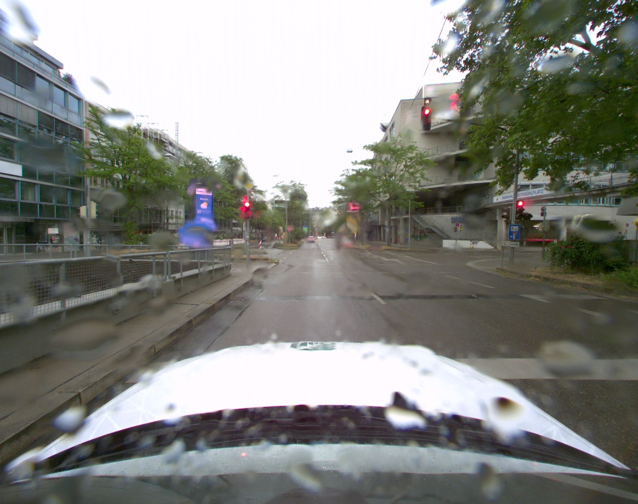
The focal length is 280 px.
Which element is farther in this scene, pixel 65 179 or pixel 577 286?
pixel 65 179

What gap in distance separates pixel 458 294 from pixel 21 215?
3123cm

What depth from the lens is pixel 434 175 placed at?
41678 millimetres

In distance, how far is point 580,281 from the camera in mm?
8796

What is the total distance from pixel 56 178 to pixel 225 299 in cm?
2841

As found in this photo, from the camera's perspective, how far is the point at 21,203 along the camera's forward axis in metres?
21.3

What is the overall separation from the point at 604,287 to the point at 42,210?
118 ft

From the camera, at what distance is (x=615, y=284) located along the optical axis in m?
7.92

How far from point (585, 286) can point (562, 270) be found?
327 centimetres

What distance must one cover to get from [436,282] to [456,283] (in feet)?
2.11

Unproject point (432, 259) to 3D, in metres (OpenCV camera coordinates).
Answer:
(8.05, 0.52, 19.89)

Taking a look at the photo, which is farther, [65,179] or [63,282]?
[65,179]

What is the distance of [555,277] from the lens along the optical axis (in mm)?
9653

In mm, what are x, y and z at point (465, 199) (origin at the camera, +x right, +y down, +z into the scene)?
(23225, -8360, 44233)

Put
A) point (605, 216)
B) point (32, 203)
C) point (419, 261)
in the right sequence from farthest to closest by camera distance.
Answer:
point (605, 216)
point (32, 203)
point (419, 261)

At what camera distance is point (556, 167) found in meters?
13.8

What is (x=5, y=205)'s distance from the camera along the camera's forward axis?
20154 millimetres

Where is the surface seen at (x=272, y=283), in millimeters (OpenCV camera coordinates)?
(-1616, 1074, 9472)

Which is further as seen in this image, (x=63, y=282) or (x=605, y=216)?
(x=605, y=216)

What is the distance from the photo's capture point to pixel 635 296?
7.28 metres

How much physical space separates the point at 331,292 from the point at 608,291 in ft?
24.9

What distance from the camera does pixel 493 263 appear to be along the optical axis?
54.2ft

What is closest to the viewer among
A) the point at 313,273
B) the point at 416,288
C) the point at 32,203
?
the point at 416,288
